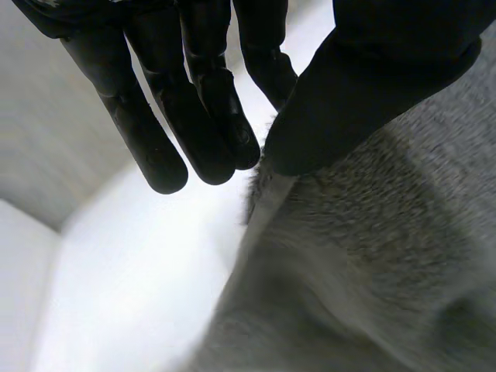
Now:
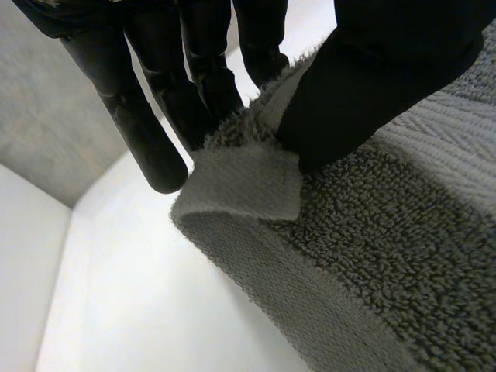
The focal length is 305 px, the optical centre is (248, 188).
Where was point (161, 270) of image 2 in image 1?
[126, 311]
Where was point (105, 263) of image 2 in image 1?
[87, 297]
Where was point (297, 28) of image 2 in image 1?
[253, 100]
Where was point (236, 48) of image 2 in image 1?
hidden
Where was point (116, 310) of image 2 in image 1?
[92, 339]
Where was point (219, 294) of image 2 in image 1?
[159, 337]
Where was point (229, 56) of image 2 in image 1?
hidden
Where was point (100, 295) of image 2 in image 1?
[81, 325]
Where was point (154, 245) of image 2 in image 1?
[123, 288]
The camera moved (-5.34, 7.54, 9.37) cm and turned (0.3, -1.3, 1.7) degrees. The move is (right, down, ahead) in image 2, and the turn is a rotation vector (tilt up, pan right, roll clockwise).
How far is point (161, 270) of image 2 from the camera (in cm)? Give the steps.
Same point in image 1: (126, 311)
Lens distortion: small
Without the rotation = (126, 311) rotated by (-0.3, 1.3, -1.7) degrees = (137, 315)
Shift in y = 315 − 270 = 45 px
Pixels from centre = 315 − 188 = 127 px
Depth = (focal length × move down − pixels from centre × move ahead) ÷ shift = (305 × 7.54 − 127 × 9.37) ÷ 45 = (2299.7 − 1189.99) ÷ 45 = 1109.71 ÷ 45 = 24.7 cm
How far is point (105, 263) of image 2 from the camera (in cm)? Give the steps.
Same point in image 1: (87, 297)
Lens distortion: small
Without the rotation = (87, 297) rotated by (-0.3, 1.3, -1.7) degrees = (99, 302)
Shift in y = 302 − 263 = 39 px
Pixels from centre = 302 − 188 = 114 px
Depth = (focal length × move down − pixels from centre × move ahead) ÷ shift = (305 × 7.54 − 114 × 9.37) ÷ 39 = (2299.7 − 1068.18) ÷ 39 = 1231.52 ÷ 39 = 31.6 cm
